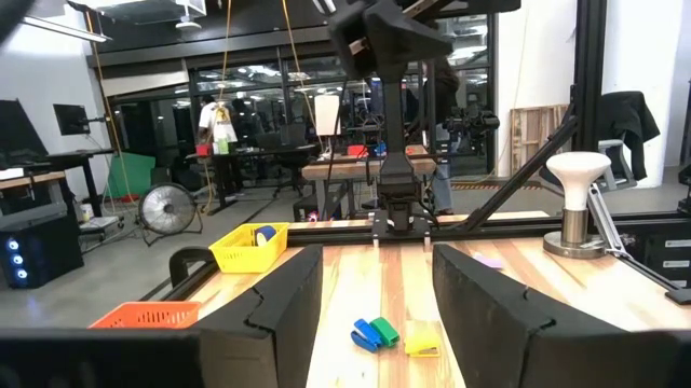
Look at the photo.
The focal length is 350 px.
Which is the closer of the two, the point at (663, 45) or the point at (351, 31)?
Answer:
the point at (351, 31)
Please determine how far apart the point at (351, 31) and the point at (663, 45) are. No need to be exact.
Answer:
416 centimeters
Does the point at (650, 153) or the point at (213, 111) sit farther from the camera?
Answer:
the point at (213, 111)
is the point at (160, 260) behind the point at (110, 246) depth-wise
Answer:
no
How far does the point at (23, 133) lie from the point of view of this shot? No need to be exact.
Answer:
326 centimeters
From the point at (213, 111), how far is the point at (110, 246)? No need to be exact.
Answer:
185 centimeters
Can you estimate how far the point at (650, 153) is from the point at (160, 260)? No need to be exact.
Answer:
475 centimeters
